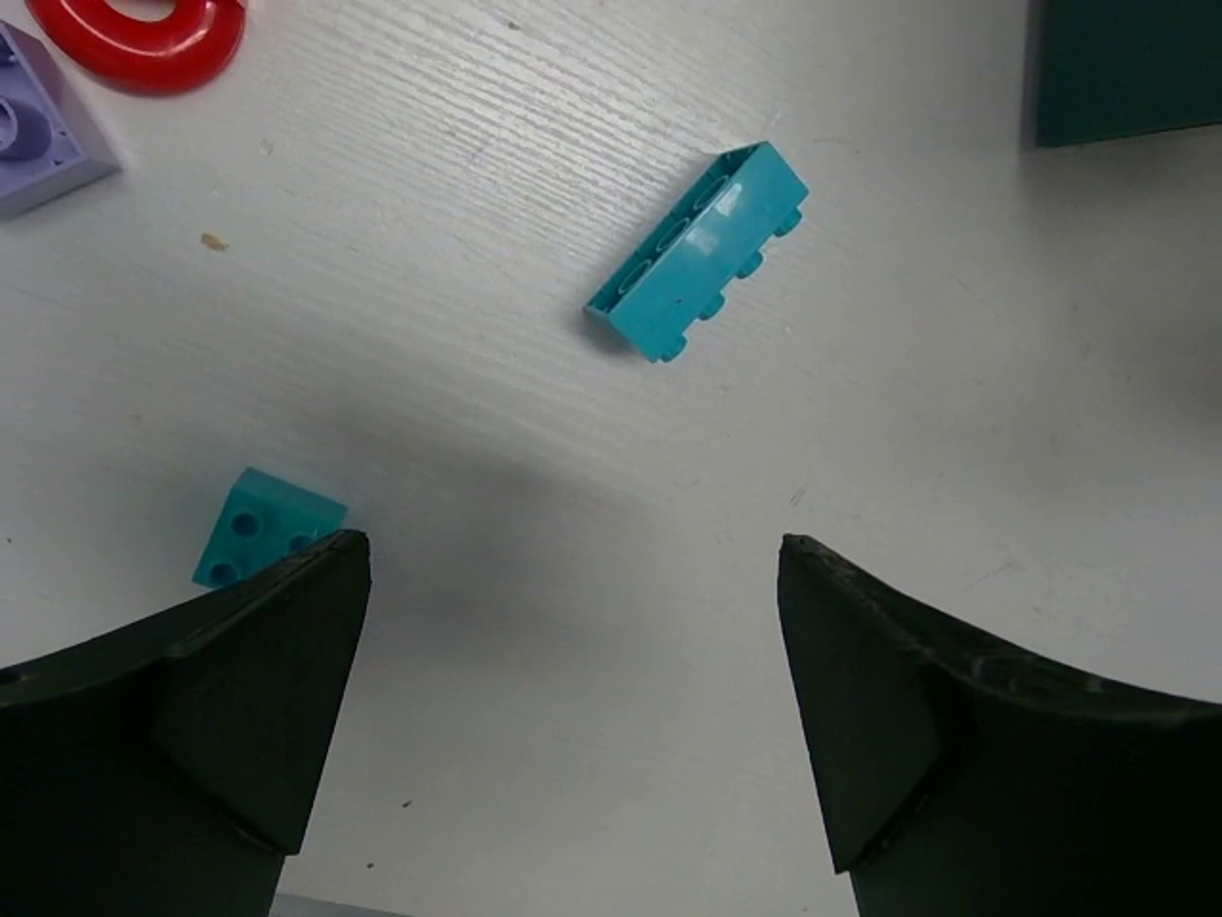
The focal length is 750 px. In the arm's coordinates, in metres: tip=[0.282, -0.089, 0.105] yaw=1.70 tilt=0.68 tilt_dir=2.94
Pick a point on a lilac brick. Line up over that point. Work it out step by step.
Lilac brick: at (52, 148)
Where the gripper would land: (505, 448)
Error right in the picture ~ -0.109 m
Error up in the picture ~ 0.083 m
Picture right, in the arm's axes = (cos(yaw), sin(yaw)) = (cos(1.70), sin(1.70)) = (-0.129, 0.992)
Picture up, in the arm's axes = (-sin(yaw), cos(yaw)) = (-0.992, -0.129)
Move = error right * picture right + error up * picture up = -0.109 * (-0.129, 0.992) + 0.083 * (-0.992, -0.129) = (-0.068, -0.119) m
Target = tip + move = (0.282, -0.089) + (-0.068, -0.119) = (0.214, -0.208) m
Distance to move = sqrt((-0.068)**2 + (-0.119)**2) = 0.137 m
Lined up already (within 0.02 m)? 0.137 >= 0.02, so no
